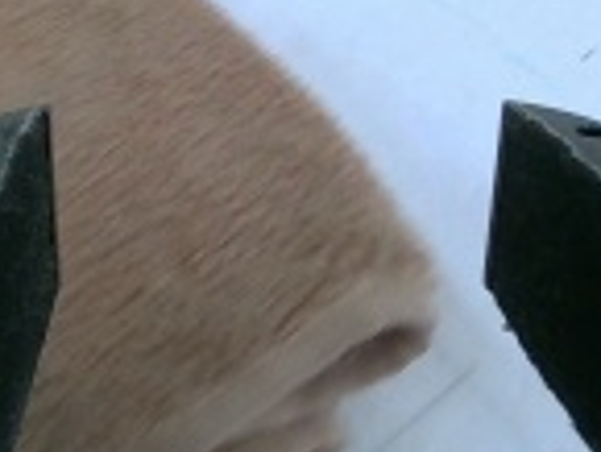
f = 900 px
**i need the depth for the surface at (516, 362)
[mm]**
174 millimeters

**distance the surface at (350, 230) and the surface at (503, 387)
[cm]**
6 centimeters

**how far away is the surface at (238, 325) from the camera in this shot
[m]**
0.12 meters

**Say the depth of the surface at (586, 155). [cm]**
9 centimeters

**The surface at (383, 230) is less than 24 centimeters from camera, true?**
yes

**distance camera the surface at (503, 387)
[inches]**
7 inches

